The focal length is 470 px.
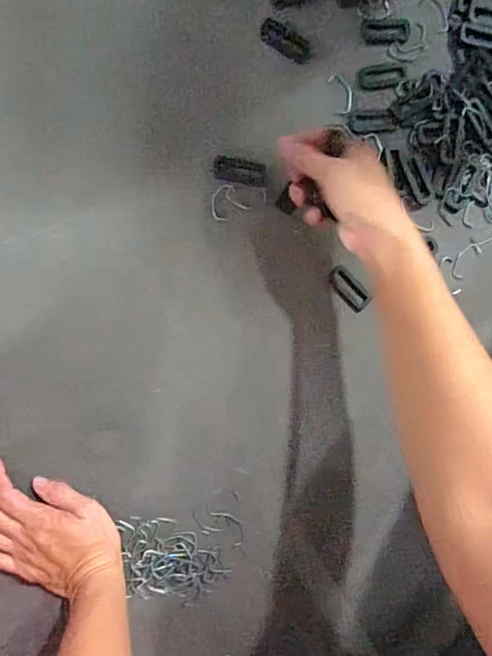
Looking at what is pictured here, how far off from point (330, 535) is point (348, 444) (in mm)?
92

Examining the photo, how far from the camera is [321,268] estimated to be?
0.465 meters

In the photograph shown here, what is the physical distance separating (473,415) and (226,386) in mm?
236

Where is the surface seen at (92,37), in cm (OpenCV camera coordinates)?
(-14.3, -26.9, 46.6)

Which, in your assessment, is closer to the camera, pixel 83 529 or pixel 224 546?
pixel 83 529

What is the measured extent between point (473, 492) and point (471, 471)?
12mm

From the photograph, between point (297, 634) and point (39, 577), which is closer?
point (39, 577)

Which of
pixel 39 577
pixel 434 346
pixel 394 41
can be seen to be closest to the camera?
pixel 434 346

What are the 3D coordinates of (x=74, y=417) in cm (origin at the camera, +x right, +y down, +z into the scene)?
(-16.2, 8.6, 44.5)

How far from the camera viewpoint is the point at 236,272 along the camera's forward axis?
1.523 ft

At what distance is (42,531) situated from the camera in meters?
0.395

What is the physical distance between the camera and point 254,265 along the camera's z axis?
0.465 m

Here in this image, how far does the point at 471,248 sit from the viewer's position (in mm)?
482

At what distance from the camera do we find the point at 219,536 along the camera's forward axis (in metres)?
0.443

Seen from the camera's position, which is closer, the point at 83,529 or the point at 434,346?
the point at 434,346

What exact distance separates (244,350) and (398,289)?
0.577 feet

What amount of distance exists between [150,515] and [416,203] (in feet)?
1.305

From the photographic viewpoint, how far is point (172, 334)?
1.508 ft

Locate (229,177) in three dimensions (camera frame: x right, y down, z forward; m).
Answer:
(-0.015, -0.140, 0.457)

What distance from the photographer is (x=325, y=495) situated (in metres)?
0.459

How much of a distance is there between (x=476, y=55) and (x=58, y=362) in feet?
1.645

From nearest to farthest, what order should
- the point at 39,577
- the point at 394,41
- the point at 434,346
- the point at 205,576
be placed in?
the point at 434,346, the point at 39,577, the point at 205,576, the point at 394,41

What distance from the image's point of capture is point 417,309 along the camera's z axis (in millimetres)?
327
